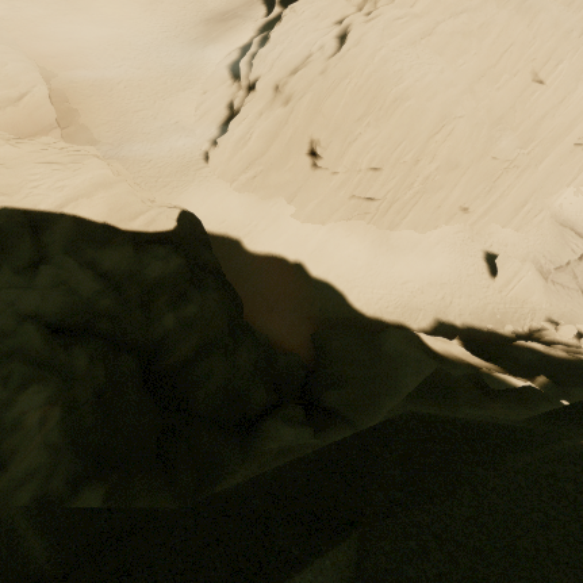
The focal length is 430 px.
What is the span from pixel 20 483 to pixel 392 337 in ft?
64.4

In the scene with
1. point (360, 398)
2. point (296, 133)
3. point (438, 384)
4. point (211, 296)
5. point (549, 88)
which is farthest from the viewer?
point (549, 88)

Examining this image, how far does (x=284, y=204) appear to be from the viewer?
29.9 m

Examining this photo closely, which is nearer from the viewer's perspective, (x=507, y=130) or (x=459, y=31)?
(x=459, y=31)

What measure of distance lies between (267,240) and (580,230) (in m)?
29.7

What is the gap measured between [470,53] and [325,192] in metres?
14.9

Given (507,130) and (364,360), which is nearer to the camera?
(364,360)

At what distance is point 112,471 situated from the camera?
12.2m

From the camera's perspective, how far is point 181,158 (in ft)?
97.5

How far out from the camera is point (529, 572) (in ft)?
3.11

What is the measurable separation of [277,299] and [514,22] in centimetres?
2738

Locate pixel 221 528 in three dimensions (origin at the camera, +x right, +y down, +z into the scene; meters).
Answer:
(-0.22, 0.73, 1.47)

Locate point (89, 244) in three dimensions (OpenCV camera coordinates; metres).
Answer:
(-7.15, -1.76, 15.11)

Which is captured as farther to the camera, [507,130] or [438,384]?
[507,130]

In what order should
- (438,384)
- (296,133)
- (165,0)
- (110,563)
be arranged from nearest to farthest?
(110,563), (438,384), (296,133), (165,0)

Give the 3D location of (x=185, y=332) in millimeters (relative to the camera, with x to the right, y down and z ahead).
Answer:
(-3970, 1400, 16464)

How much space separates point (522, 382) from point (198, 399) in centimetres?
1653

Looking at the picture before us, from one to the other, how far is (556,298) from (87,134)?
123 ft

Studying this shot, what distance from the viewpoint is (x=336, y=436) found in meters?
22.3

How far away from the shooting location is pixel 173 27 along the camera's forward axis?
36414 millimetres

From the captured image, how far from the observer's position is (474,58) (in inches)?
1184

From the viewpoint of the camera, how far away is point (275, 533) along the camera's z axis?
1.27 metres

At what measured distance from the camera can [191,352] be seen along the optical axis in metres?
16.5
